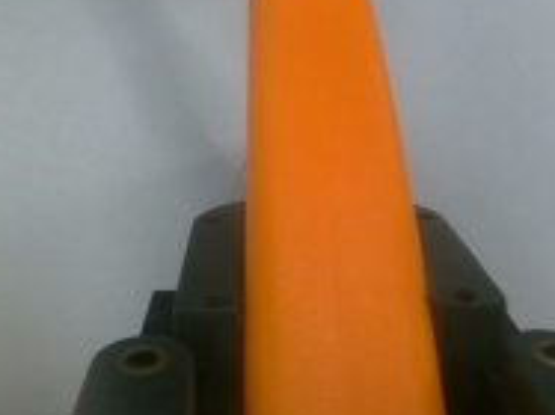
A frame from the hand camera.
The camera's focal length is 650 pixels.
**I'd like the distance from the camera to pixel 25,404.**
The camera is 13.1 cm from pixel 25,404.

**I'd like the distance from the camera to pixel 517,206.**
The camera is 17.7 cm from pixel 517,206.

**I'd like the distance from the camera to pixel 470,158.**
The camera is 18.6 cm from pixel 470,158.

**I'd like the distance from the camera to pixel 57,60.**
The camera is 19.3 cm from pixel 57,60.

**I'd like the distance from the camera to pixel 72,259.**
The camera is 15.3 cm from pixel 72,259.

